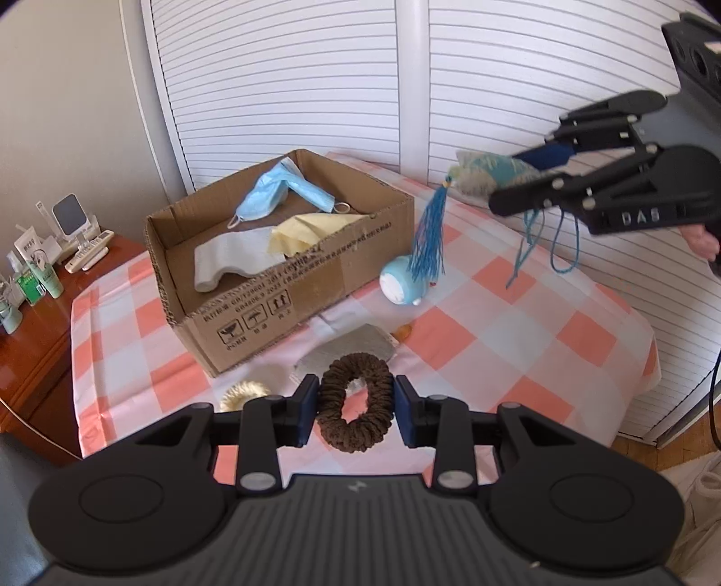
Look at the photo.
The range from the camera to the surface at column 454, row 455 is 69 mm.
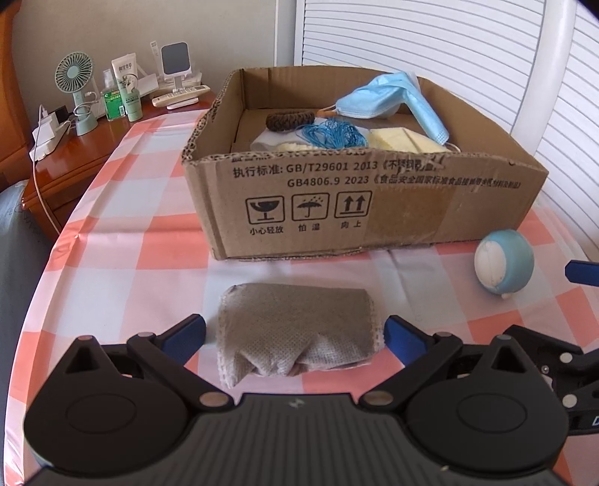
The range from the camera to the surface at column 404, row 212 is 162 mm.
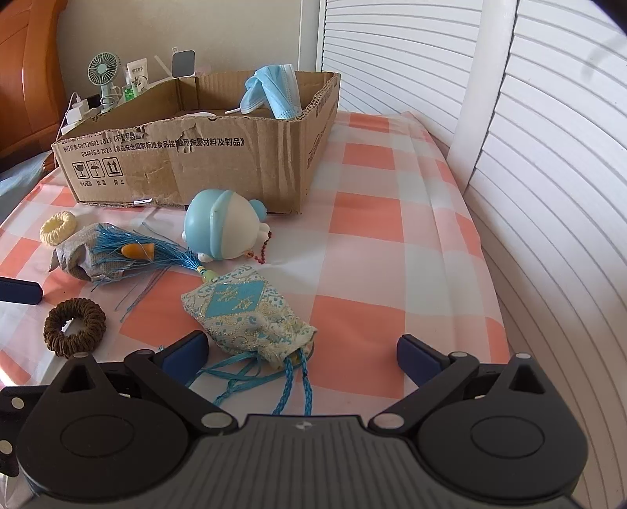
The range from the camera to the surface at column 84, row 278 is 171 mm.
